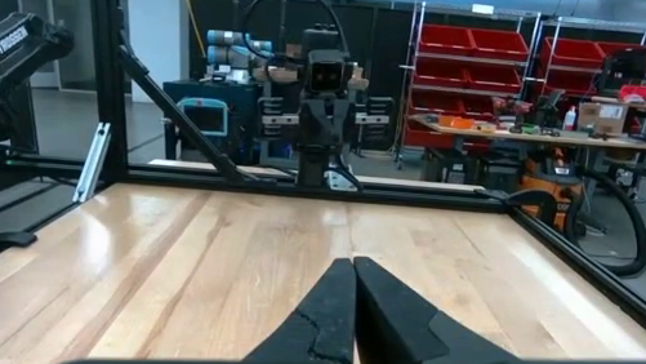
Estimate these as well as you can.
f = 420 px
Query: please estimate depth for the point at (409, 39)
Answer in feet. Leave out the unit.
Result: 12.5
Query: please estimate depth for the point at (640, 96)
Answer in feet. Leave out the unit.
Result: 10.9
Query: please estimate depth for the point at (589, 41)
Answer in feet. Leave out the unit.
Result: 12.1
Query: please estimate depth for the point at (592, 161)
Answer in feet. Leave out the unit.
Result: 10.0
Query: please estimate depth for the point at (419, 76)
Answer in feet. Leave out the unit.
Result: 11.8
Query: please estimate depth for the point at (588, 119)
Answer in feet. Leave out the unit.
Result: 10.0
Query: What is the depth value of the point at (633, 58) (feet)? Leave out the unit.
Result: 11.8
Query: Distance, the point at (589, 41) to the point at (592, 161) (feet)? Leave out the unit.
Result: 4.2
